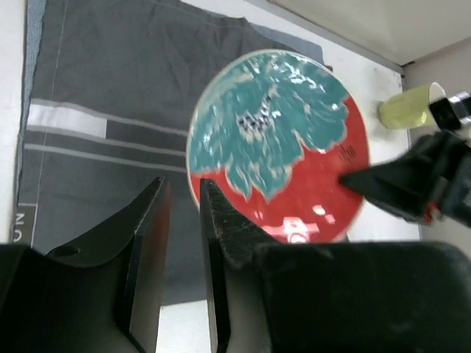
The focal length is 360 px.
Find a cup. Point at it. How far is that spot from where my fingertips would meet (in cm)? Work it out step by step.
Where the fingertips would meet: pixel (182, 184), depth ≈ 14.9 cm
Cup: pixel (407, 111), depth ≈ 72.1 cm
Ahead = object depth − fingertip depth = 72.1 − 14.9 = 57.2 cm
Right of the fingertips ≈ 43.6 cm
Down from the fingertips ≈ -8.7 cm
Total distance = √(ahead² + right² + down²) = √(57.2² + 43.6² + (-8.7)²) = 72.4 cm
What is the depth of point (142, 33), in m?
0.468
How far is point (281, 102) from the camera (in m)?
0.364
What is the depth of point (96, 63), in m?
0.427
